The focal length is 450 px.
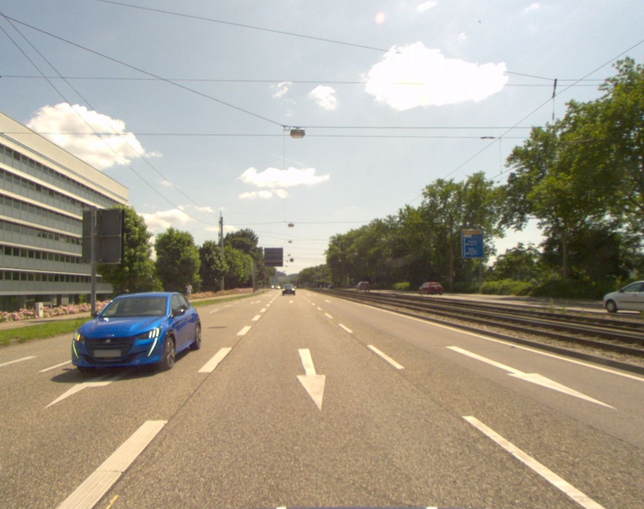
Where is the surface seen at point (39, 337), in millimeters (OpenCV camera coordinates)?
(-9297, 2734, 13617)

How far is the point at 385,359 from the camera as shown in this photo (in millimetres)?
9506

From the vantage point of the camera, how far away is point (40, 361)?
9992 mm

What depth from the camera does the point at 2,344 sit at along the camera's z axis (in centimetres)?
1206

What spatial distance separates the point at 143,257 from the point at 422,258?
55.9 metres

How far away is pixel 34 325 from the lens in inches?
721

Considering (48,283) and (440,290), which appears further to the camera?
(48,283)

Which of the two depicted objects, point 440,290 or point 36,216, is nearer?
point 440,290

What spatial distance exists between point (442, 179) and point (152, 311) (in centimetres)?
6233

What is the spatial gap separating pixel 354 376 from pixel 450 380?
1.61 meters

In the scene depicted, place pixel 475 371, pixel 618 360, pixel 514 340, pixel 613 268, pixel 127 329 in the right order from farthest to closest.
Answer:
pixel 613 268
pixel 514 340
pixel 618 360
pixel 475 371
pixel 127 329

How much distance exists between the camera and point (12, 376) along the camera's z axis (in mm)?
8250

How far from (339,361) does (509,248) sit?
229 ft

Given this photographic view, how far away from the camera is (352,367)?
28.8 ft

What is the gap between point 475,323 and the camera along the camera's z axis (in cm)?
1697

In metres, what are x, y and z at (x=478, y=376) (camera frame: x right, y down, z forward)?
(2.61, 2.11, 7.74)

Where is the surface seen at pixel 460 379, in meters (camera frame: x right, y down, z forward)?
(2.32, 2.15, 7.71)

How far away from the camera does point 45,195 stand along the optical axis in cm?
6702

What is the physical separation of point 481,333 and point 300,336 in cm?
555

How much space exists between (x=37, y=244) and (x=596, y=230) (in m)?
70.5

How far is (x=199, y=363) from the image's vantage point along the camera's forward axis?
924 centimetres

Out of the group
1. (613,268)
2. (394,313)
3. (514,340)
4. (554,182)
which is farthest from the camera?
(613,268)

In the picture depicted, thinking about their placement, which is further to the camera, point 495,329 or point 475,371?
point 495,329
